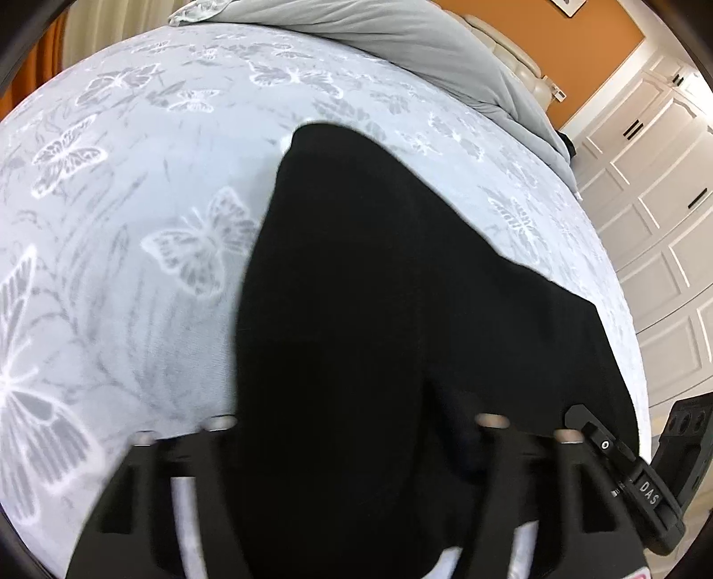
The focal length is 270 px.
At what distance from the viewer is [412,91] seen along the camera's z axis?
481 mm

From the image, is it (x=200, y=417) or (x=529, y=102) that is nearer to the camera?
(x=200, y=417)

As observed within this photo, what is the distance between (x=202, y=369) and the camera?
0.110 m

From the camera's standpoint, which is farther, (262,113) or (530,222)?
(530,222)

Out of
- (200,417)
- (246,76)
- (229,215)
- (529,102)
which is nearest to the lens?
(200,417)

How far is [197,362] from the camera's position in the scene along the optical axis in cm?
11.0

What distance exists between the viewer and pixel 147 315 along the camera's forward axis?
0.107m

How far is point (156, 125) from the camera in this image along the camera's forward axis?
0.520 feet

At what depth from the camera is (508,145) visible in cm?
63.4

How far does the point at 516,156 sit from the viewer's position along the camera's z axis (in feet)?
2.005

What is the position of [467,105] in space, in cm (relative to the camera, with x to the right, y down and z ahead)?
(37.2, -65.9, 71.2)

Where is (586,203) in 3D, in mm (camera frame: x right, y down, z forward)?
(1666, -696, 1403)

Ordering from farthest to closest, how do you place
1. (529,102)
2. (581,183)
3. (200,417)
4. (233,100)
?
(581,183), (529,102), (233,100), (200,417)

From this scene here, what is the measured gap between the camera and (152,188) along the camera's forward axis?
0.443ft

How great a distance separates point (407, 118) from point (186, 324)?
0.411m

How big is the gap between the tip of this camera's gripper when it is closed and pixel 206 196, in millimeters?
142

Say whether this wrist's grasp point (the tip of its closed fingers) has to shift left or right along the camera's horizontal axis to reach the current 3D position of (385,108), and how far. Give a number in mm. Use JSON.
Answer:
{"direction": "right", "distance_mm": 43}

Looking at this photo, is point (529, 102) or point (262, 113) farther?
point (529, 102)

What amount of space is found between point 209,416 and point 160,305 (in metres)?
0.059

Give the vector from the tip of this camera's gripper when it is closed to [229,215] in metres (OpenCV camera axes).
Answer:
(-0.079, -0.086, 0.022)

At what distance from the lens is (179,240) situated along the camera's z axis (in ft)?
0.429

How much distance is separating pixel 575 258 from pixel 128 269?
64.2cm

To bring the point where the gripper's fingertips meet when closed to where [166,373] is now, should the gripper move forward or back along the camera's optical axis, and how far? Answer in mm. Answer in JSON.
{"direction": "back", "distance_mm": 30}

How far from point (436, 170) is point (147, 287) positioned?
0.308 meters

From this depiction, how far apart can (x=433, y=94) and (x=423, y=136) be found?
1.319 ft

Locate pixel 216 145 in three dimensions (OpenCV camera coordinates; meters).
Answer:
(-0.113, -0.123, 0.174)

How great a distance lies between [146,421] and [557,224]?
0.679 meters
